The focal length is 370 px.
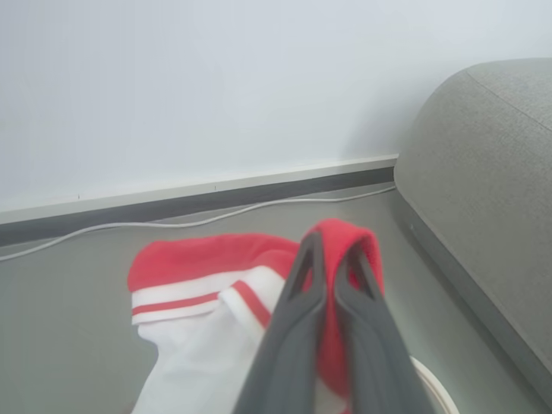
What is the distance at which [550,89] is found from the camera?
42.5 centimetres

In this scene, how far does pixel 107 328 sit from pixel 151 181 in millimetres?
242

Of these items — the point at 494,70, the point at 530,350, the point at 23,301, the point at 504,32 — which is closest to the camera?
the point at 530,350

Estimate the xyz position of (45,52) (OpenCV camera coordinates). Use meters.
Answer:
(-0.274, -0.186, 0.485)

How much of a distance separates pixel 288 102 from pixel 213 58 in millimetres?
142

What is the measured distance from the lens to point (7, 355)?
51.6 cm

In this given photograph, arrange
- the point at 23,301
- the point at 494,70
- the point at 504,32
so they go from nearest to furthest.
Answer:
1. the point at 494,70
2. the point at 23,301
3. the point at 504,32

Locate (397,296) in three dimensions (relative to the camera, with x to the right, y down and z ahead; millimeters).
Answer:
(207, 153, 601)

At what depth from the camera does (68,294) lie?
587 millimetres

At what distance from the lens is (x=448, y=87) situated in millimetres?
526

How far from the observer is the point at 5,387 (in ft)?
1.595

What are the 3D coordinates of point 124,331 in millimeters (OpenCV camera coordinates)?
(-208, 174, 545)

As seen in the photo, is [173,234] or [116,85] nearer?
[116,85]

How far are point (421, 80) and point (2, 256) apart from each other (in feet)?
2.530

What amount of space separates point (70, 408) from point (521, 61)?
773mm

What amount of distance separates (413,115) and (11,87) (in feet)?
2.141

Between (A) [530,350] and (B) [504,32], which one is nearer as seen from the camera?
(A) [530,350]

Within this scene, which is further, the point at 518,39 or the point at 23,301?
the point at 518,39

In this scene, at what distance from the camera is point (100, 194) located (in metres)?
0.648

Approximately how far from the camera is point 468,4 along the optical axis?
0.588 meters

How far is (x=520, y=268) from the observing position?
16.19 inches

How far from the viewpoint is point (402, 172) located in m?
0.619

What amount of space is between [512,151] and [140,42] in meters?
0.491
